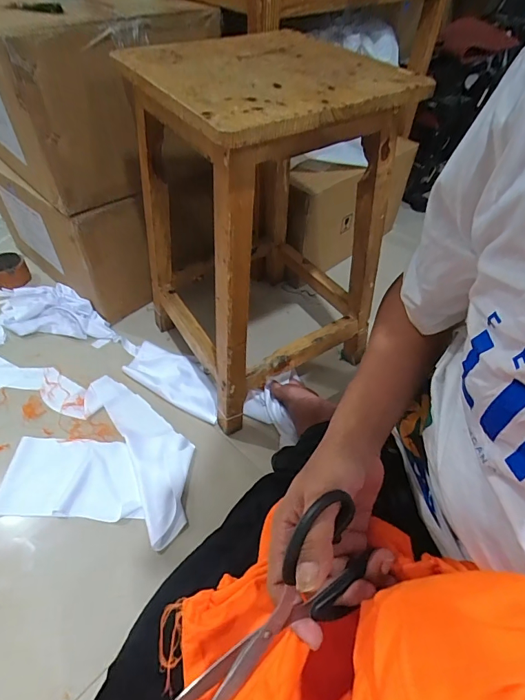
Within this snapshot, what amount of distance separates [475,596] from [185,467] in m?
0.509

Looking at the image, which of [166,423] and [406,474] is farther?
[166,423]

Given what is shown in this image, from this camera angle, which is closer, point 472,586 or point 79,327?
point 472,586

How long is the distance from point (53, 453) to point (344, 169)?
0.786 meters

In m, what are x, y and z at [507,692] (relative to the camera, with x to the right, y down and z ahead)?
(0.115, 0.161, 0.192)

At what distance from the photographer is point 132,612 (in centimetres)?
54.4

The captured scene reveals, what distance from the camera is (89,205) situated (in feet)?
2.324

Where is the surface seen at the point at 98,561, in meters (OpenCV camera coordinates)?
(-0.234, 0.301, 0.581)

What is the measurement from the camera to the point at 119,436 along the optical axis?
2.312ft

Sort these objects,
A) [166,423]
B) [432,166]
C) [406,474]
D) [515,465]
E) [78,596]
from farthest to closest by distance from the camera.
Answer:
[432,166] > [166,423] > [78,596] > [406,474] > [515,465]

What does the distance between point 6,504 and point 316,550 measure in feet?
1.831

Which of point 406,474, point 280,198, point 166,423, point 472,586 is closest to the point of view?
point 472,586

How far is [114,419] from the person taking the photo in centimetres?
72.5

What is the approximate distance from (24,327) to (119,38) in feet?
1.843

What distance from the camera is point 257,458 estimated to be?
69.1 cm

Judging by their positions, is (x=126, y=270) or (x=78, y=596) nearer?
(x=78, y=596)

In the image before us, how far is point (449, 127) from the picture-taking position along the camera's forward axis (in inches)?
46.08

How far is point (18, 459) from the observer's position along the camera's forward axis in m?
0.673

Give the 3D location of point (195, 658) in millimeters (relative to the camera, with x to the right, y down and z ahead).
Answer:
(-59, 269, 357)

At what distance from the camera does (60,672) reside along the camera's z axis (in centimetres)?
50.1

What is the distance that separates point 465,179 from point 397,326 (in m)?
0.183

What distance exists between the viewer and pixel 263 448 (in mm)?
709

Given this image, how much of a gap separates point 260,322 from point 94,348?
35.5 cm
